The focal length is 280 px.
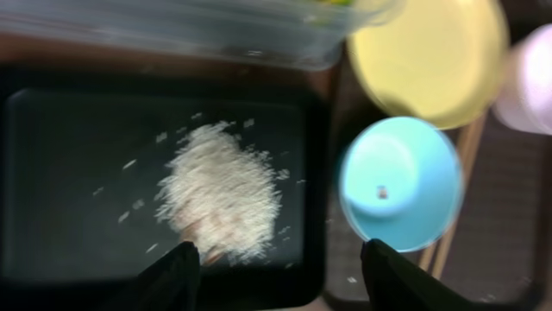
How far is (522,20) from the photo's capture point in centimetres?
33.6

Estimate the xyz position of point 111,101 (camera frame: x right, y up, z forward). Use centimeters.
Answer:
(-14.2, 4.6, 23.7)

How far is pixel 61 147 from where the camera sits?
0.750 ft

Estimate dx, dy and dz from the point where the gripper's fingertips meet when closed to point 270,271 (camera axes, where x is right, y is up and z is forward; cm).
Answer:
(-0.6, -7.7, 17.3)

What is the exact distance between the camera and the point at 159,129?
0.25 meters

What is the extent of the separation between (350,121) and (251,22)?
0.14 metres

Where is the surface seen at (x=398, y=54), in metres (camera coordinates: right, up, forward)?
(0.128, 0.107, 0.296)

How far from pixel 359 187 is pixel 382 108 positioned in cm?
8.6

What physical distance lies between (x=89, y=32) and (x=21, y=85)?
0.07m

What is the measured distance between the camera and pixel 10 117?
22.0cm

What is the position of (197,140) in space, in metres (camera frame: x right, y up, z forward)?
(-0.073, 0.014, 0.252)

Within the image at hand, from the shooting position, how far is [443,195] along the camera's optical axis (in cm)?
27.1

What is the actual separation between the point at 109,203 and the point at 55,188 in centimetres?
4.3

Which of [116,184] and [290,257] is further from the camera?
[290,257]

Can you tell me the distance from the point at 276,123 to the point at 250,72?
0.177ft

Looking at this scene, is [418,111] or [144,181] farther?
[418,111]

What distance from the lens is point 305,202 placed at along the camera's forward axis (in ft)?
0.90

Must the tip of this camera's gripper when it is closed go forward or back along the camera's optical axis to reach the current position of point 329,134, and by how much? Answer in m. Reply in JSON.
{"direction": "forward", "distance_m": 0.151}

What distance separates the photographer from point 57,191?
0.747 feet

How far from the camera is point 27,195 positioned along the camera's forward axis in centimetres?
22.3

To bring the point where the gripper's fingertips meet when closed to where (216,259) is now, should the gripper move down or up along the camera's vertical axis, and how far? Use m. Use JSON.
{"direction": "down", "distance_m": 0.061}

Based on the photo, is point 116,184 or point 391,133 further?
point 391,133

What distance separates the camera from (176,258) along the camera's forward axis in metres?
0.08

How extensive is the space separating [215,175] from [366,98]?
0.17 metres

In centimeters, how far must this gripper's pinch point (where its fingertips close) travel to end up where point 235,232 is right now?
17.2
